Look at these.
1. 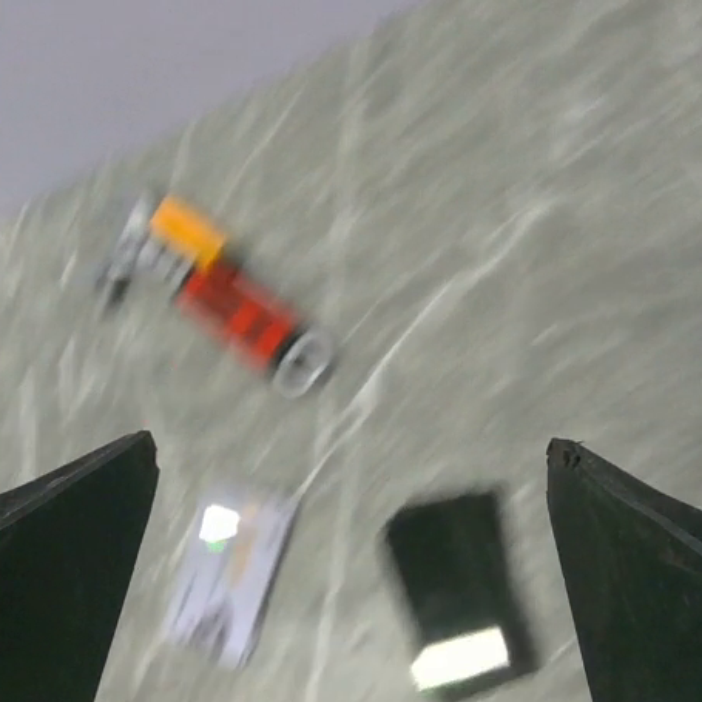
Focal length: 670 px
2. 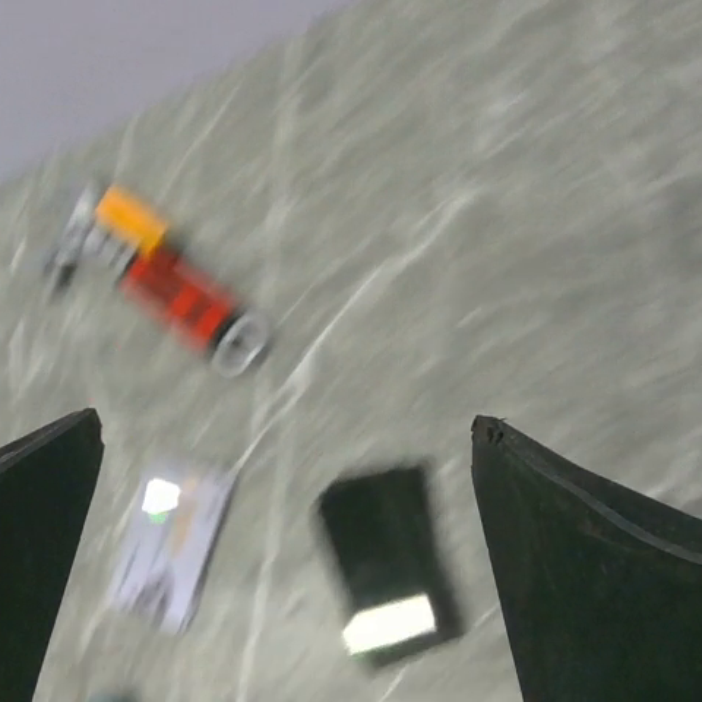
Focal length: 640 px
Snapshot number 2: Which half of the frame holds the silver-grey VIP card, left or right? left
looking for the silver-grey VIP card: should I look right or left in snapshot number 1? left
